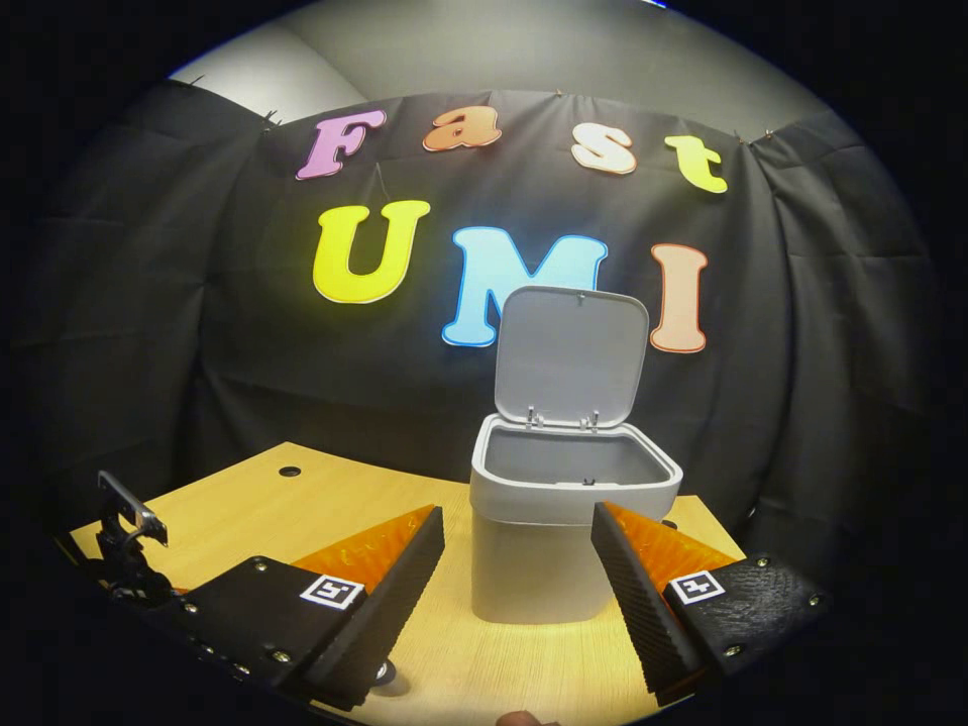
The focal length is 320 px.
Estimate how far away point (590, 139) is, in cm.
63.3
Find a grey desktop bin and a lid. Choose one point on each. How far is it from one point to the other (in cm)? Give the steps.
Grey desktop bin: at (564, 457), depth: about 43.6 cm
Lid: at (573, 331), depth: about 40.1 cm
Difference in the image plane: about 19.6 cm
Depth difference = 43.6 - 40.1 = 3.5 cm
Total distance = sqrt(difference in the image plane^2 + depth difference^2) = sqrt(19.6^2 + 3.5^2) = 19.9 cm
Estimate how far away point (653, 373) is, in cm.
70.4
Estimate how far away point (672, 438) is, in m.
0.72
